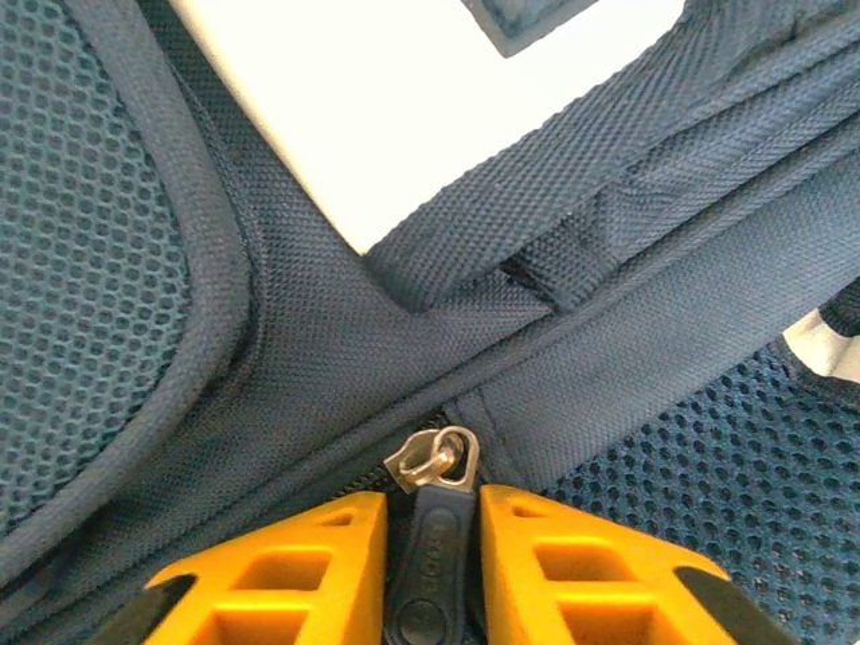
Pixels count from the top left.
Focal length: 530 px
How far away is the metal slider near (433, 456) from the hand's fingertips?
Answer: ~1.5 centimeters
